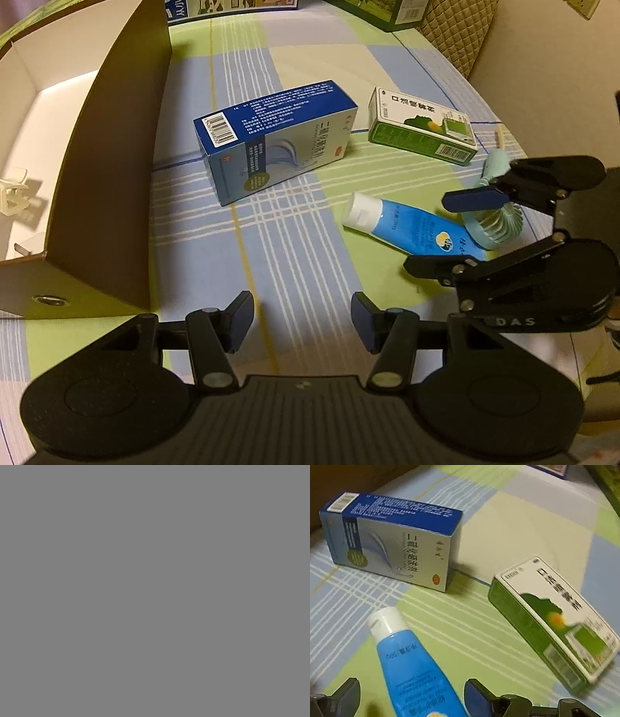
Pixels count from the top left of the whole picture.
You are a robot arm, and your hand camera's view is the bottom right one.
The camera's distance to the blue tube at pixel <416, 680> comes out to 0.17 metres.
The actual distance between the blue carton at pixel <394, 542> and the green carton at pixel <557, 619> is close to 0.14 metres.
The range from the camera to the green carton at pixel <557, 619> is 0.21 metres.
